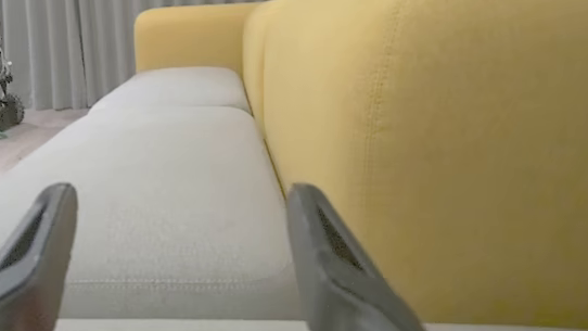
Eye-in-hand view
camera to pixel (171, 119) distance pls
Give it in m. 1.357 meters
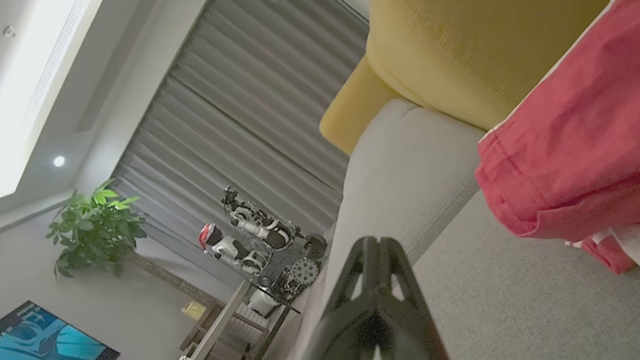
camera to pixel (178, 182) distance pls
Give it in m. 4.148 meters
